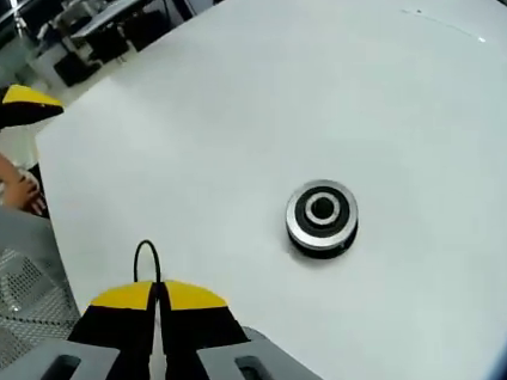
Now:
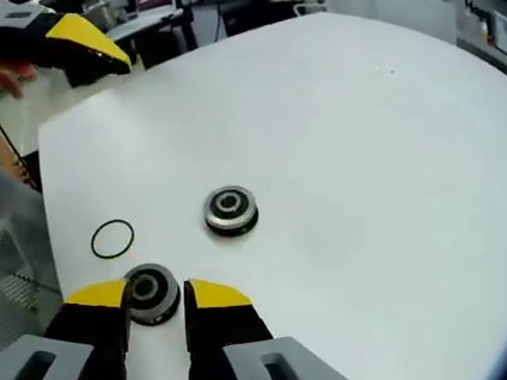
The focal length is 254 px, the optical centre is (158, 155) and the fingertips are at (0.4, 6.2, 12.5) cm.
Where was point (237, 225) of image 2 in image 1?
[339, 242]
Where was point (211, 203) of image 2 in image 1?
[295, 211]
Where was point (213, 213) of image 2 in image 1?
[301, 226]
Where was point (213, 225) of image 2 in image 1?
[303, 245]
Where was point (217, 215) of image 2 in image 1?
[308, 230]
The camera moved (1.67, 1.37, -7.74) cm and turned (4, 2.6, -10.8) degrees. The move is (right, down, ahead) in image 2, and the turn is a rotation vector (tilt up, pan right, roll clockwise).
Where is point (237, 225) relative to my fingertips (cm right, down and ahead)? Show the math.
Same point in image 1: (339, 242)
Lens distortion: too large to triangulate
Depth ≈ 17.4 cm
Right of the camera ≈ 5.7 cm
Down from the camera ≈ 5.1 cm
From the fingertips = (right, down, depth) - fingertips = (5.7, 5.1, 17.4) - (0.4, 6.2, 12.5) = (5.3, -1.1, 4.9) cm
Would closing now pinch that exact spot? no
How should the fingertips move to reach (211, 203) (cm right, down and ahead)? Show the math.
Same point in image 1: (295, 211)
Lens distortion: too large to triangulate
Depth ≈ 19.5 cm
Right of the camera = (x - centre x) × depth / focal length = (211 - 158) × 19.5 / 254 = 4.1 cm
Down from the camera = (y - centre y) × depth / focal length = (203 - 155) × 19.5 / 254 = 3.7 cm
From the fingertips = (right, down, depth) - fingertips = (4.1, 3.7, 19.5) - (0.4, 6.2, 12.5) = (3.7, -2.5, 7.0) cm
Would closing now pinch that exact spot? no
